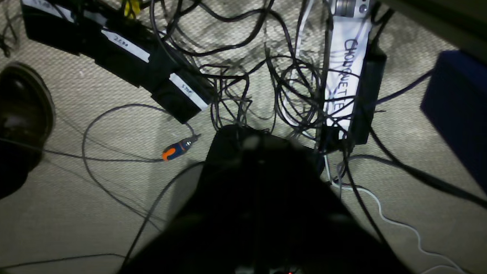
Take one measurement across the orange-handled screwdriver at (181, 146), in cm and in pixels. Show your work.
True span ≈ 10.0 cm
Endpoints: (161, 156), (197, 140)
Span in pixels = √((197 - 161)² + (156 - 140)²) = 39 px
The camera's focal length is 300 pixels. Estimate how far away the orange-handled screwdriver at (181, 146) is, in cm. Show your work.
Distance = focal length · true span / span in pixels = 300 · 10.0 / 39 = 76.9 cm
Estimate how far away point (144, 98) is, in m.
0.66
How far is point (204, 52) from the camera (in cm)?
56.0
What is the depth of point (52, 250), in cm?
98.1
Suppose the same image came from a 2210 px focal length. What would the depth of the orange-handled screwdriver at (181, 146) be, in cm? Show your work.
Distance = focal length · true span / span in pixels = 2210 · 10.0 / 39 = 566.7 cm
